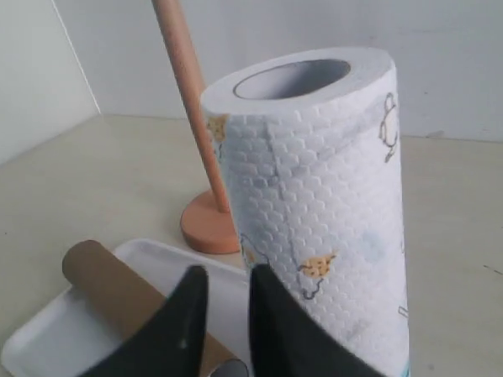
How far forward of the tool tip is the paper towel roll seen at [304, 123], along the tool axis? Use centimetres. 4.6 cm more.
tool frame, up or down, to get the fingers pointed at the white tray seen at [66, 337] You'd move down.
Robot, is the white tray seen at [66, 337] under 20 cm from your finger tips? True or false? False.
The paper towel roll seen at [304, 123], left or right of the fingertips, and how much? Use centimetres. Just about 2.7 cm right.
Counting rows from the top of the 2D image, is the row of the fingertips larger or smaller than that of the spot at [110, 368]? The row number is smaller for the fingertips.
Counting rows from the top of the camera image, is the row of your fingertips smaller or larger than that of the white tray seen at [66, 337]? The row number is smaller for the fingertips.
